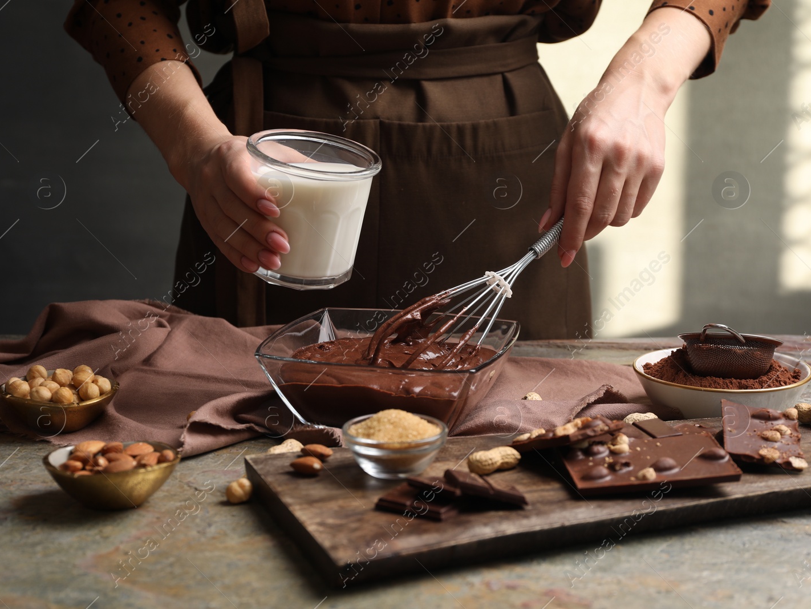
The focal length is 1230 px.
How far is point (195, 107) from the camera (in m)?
1.022
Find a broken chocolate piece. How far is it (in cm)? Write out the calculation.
Pixel: (653, 463)
Edges: (567, 470), (729, 459)
Apparent size = √((729 − 567)² + (470 − 459)²) = 162 px
True size ≈ 10.5 cm
Depth = focal length × true size ÷ apparent size = 1230 × 10.5 ÷ 162 = 79.7 cm
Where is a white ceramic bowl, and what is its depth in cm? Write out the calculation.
Pixel: (715, 396)
Edges: (644, 389), (802, 391)
Apparent size = √((802 − 644)² + (391 − 389)²) = 158 px
True size ≈ 12.1 cm
Depth = focal length × true size ÷ apparent size = 1230 × 12.1 ÷ 158 = 94.2 cm
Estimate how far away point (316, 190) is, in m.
0.902
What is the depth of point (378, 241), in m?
1.193
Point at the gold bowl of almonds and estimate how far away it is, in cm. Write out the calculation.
Pixel: (112, 471)
Edges: (49, 474), (173, 470)
Apparent size = √((173 − 49)² + (474 − 470)²) = 124 px
True size ≈ 7.8 cm
Depth = focal length × true size ÷ apparent size = 1230 × 7.8 ÷ 124 = 77.4 cm
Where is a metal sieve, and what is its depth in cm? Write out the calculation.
Pixel: (729, 353)
Edges: (686, 349), (771, 357)
Apparent size = √((771 − 686)² + (357 − 349)²) = 85 px
True size ≈ 6.5 cm
Depth = focal length × true size ÷ apparent size = 1230 × 6.5 ÷ 85 = 94.1 cm
